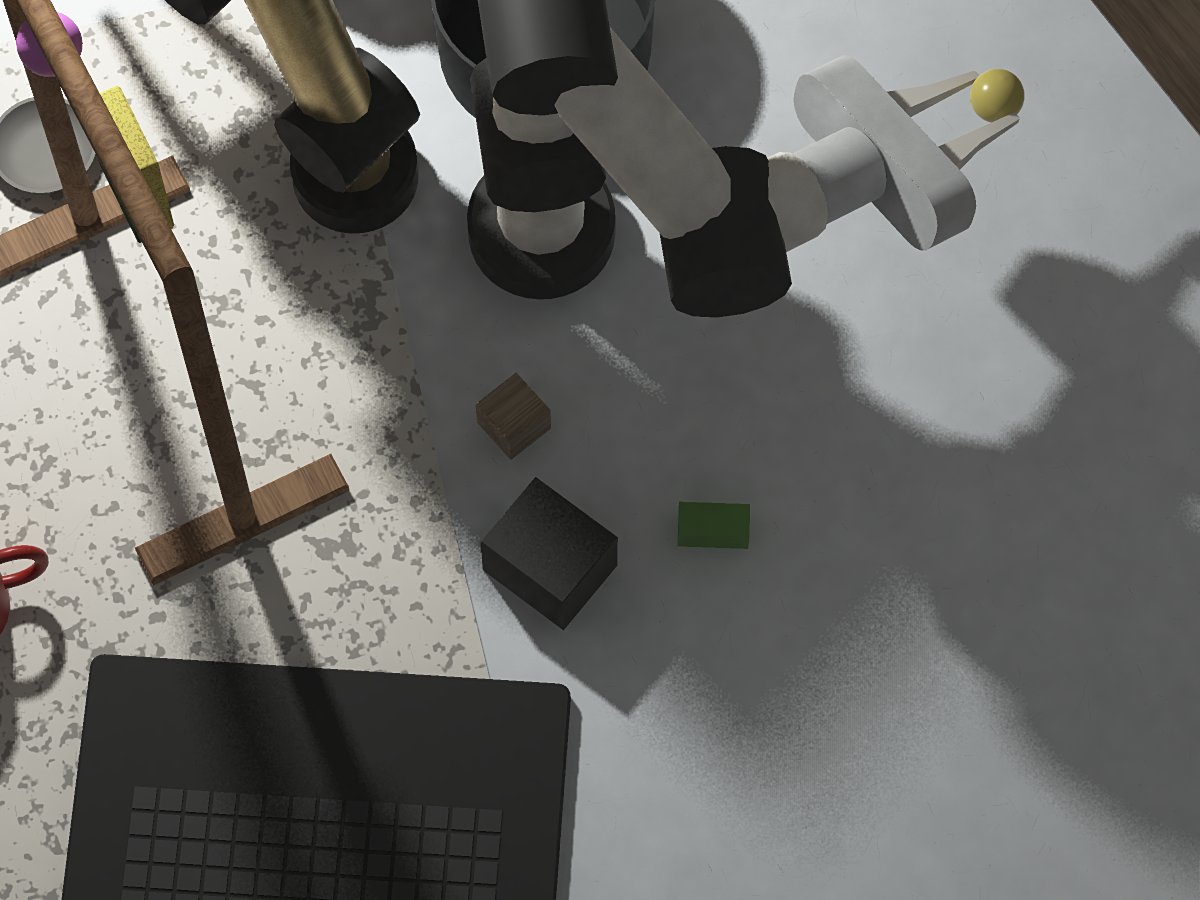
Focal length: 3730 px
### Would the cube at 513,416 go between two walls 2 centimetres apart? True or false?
false

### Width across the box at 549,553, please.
It's about 9 centimetres across.

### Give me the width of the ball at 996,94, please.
4 centimetres or so.

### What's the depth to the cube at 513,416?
Roughly 274 centimetres from the viewpoint.

